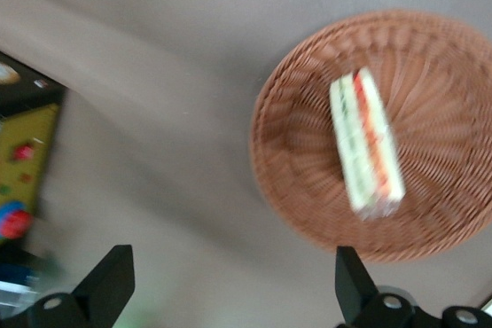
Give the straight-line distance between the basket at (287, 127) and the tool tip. 28cm
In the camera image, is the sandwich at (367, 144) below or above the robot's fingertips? above
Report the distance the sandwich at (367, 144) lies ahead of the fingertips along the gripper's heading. 18cm
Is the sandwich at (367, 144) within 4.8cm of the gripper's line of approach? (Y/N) N
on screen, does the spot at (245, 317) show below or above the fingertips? below
